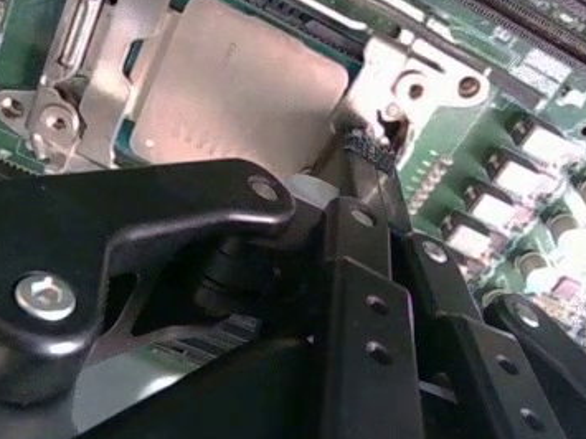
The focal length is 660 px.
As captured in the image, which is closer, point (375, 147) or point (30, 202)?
point (30, 202)

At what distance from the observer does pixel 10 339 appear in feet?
0.218

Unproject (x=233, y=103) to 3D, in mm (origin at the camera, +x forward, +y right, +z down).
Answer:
(147, -13, -26)

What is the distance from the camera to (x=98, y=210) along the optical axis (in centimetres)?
8.9

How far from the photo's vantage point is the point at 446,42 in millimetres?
145

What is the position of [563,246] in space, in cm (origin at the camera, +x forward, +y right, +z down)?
(16.5, 6.9, 0.7)

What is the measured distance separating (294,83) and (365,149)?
0.022 m

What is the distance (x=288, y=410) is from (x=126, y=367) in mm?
137

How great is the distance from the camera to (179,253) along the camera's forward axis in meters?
0.105

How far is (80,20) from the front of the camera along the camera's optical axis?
0.140m

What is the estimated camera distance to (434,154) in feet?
0.528

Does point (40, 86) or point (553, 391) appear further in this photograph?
point (40, 86)

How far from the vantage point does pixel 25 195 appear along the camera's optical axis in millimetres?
85

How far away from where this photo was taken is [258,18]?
13.9cm

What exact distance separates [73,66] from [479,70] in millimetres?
92

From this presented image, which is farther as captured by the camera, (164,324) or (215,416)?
(164,324)

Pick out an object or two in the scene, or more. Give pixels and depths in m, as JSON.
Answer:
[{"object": "cpu cover", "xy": [96, 35], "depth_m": 0.143}]

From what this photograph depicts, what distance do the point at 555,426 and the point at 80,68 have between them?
0.120 meters
